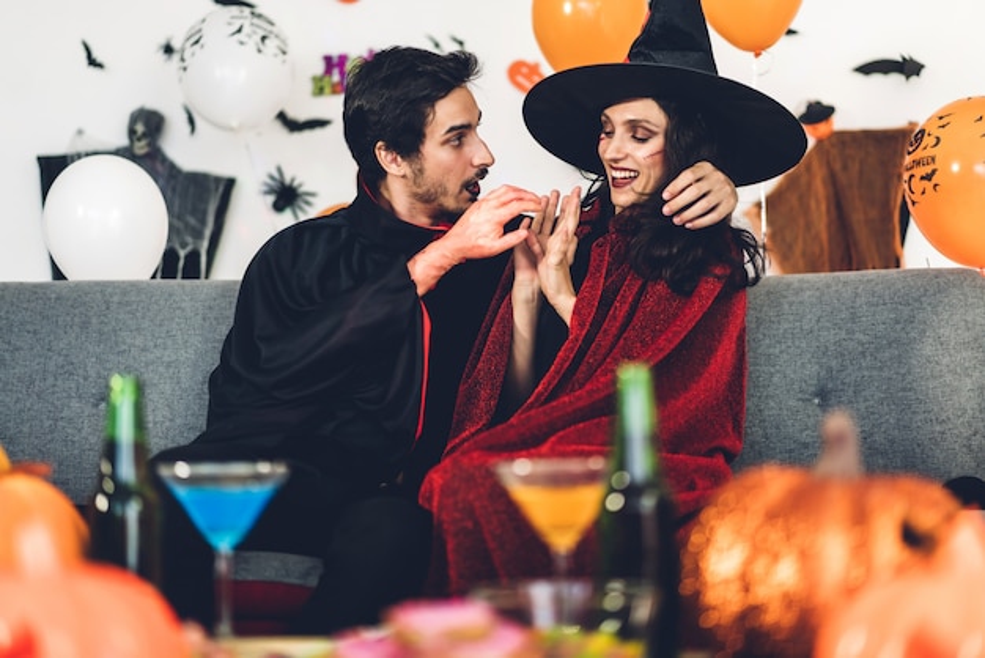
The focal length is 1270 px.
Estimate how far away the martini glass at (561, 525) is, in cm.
132.1
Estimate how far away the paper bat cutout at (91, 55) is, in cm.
480.9
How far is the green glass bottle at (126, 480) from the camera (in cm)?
129.7
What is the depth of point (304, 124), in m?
4.754
